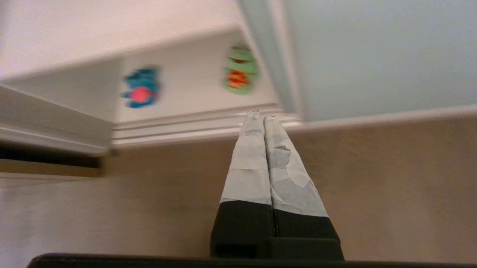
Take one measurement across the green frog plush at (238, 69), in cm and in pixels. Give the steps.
Real size ≈ 12.4 cm
Edges: (226, 66), (258, 74)
Size in pixels = √((258 − 226)² + (74 − 66)²) = 33 px
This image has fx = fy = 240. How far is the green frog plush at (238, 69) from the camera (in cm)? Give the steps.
Distance from the camera = focal length × real size ÷ size in pixels = 240 × 12.4 ÷ 33 = 90.2 cm
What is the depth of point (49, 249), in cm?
108.1
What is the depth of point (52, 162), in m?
1.029
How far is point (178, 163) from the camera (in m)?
1.048
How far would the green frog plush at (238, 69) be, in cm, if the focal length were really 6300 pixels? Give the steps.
Distance from the camera = focal length × real size ÷ size in pixels = 6300 × 12.4 ÷ 33 = 2367.3 cm
